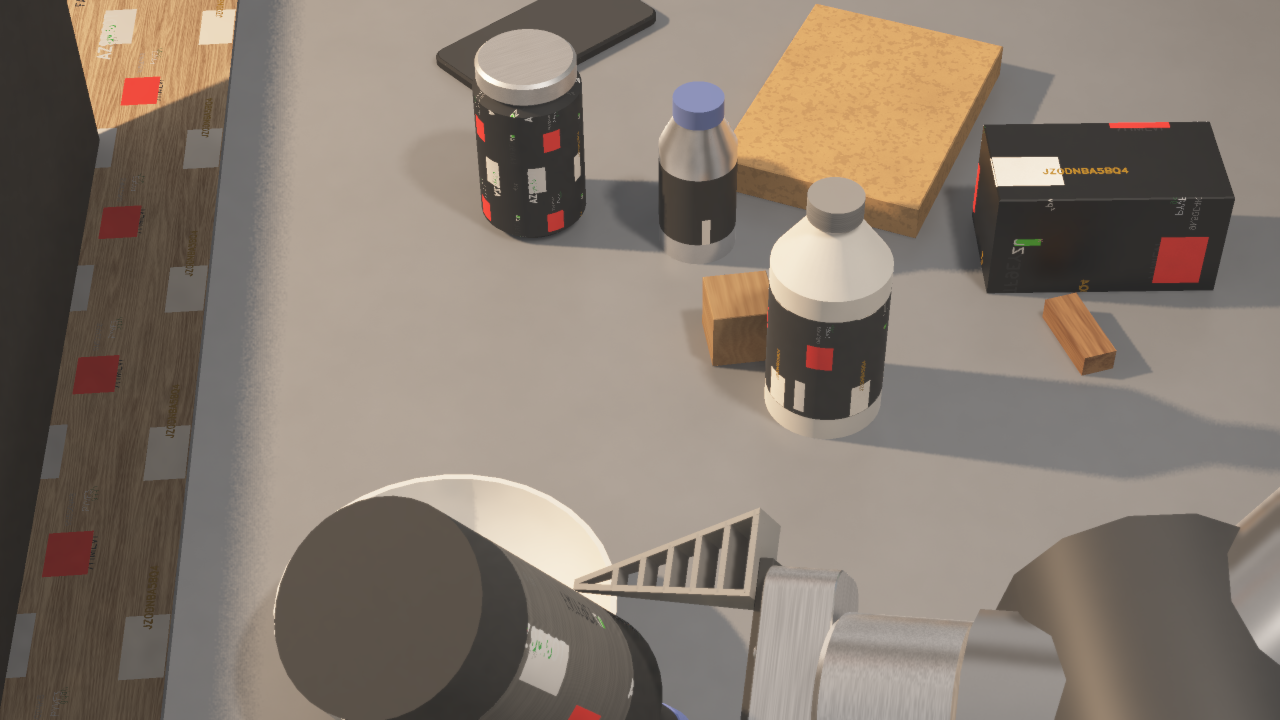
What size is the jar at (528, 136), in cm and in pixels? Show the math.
True size ≈ 12.6 cm
Edge pixels: (524, 29), (533, 237)
Apparent size = √((533 − 524)² + (237 − 29)²) = 208 px
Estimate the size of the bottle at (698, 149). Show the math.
True size ≈ 11.4 cm
Edge pixels: (698, 81), (698, 263)
Apparent size = 263 − 81 = 182 px
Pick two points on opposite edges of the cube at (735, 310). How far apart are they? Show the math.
True size ≈ 5.1 cm
Edge pixels: (735, 274), (735, 363)
Apparent size = 363 − 274 = 89 px
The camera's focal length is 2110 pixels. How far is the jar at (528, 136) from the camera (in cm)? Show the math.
Depth = focal length × true size / apparent size = 2110 × 12.6 / 208 = 127.8 cm
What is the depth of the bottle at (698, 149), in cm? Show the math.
Depth = focal length × true size / apparent size = 2110 × 11.4 / 182 = 132.2 cm
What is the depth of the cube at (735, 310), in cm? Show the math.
Depth = focal length × true size / apparent size = 2110 × 5.1 / 89 = 120.9 cm
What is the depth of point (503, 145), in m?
1.242
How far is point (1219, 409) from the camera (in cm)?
118.2
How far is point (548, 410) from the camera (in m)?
1.187
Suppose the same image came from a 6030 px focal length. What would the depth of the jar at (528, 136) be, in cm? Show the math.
Depth = focal length × true size / apparent size = 6030 × 12.6 / 208 = 365.3 cm
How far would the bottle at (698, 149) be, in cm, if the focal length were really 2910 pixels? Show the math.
Depth = focal length × true size / apparent size = 2910 × 11.4 / 182 = 182.3 cm
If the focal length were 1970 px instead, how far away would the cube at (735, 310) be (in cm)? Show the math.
Depth = focal length × true size / apparent size = 1970 × 5.1 / 89 = 112.9 cm
